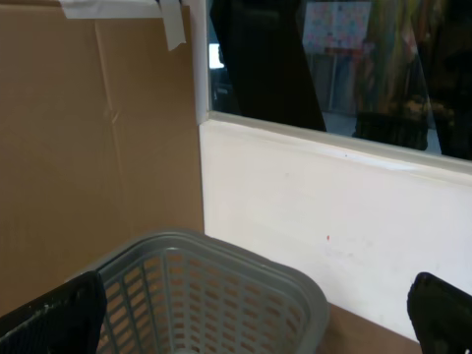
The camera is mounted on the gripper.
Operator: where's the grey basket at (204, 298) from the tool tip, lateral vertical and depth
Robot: 8.0 cm left, 32.2 cm down, 29.8 cm forward.
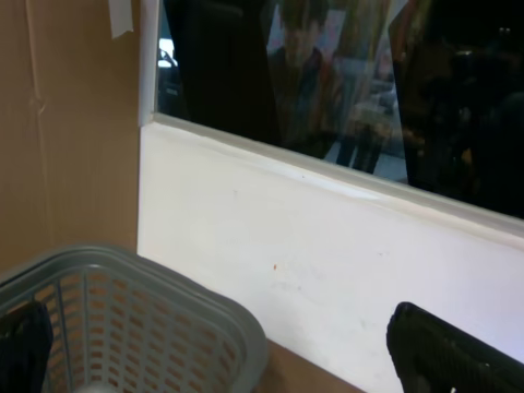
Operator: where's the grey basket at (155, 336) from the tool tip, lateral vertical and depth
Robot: 8.2 cm left, 30.0 cm down, 26.8 cm forward.
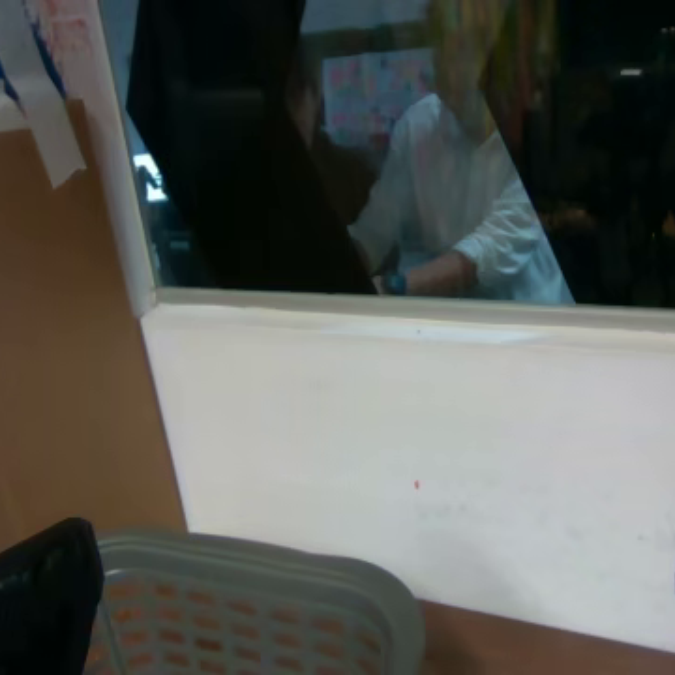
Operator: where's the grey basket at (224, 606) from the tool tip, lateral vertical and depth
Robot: 12.1 cm left, 30.9 cm down, 24.9 cm forward.
